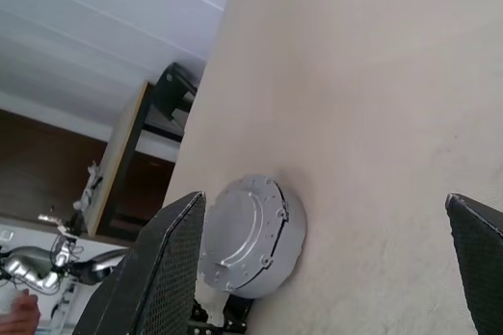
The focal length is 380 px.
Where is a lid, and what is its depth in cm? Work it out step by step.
Location: (246, 223)
Opposite edges: (237, 295), (269, 176)
Size in the image = √((269 - 237)² + (295 - 176)²) = 123 px
True size ≈ 9.7 cm
Depth = focal length × true size / size in the image = 380 × 9.7 / 123 = 30.0 cm
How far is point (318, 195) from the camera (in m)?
0.30
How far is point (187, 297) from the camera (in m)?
0.09
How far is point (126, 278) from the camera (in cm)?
6.9
